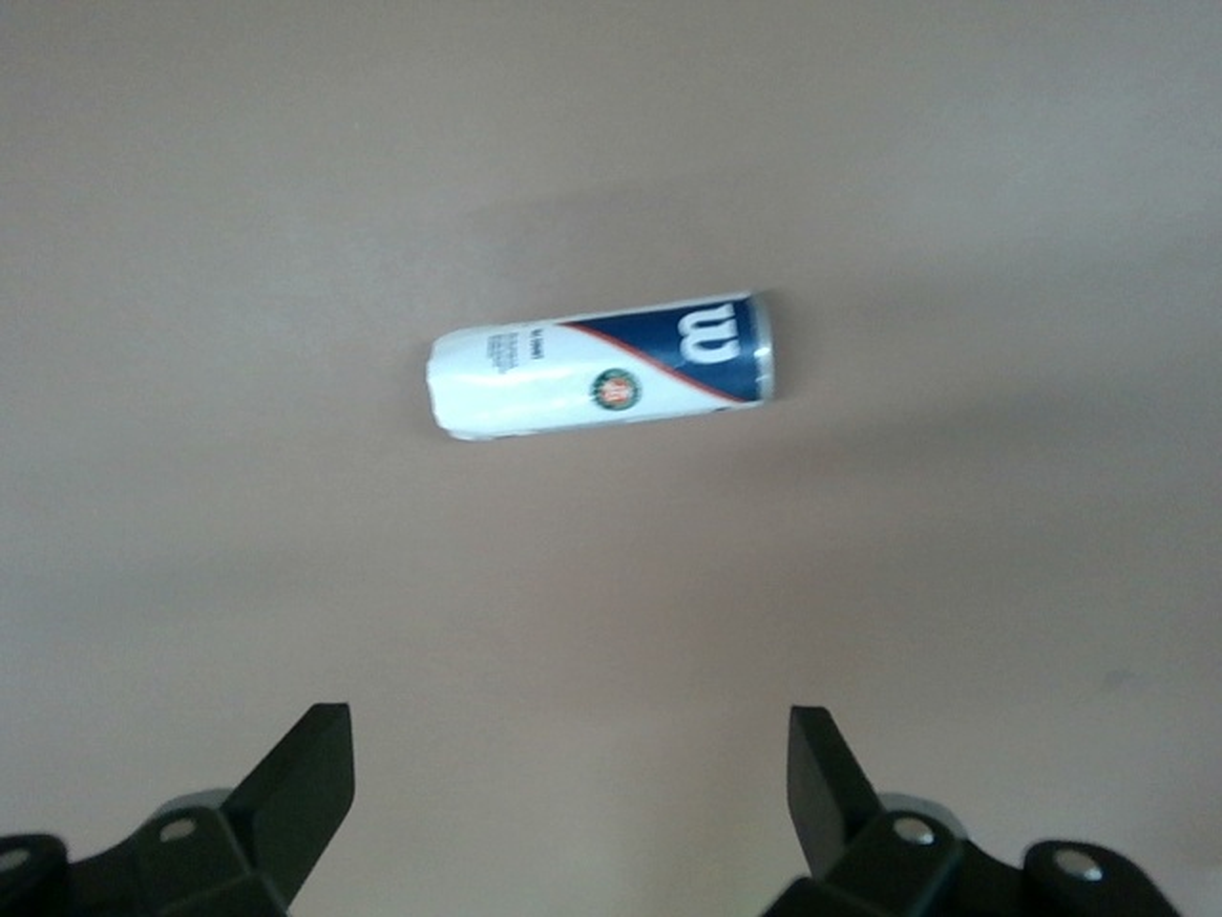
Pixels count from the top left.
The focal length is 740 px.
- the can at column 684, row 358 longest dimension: 21.1 cm.
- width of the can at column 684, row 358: 7.0 cm.
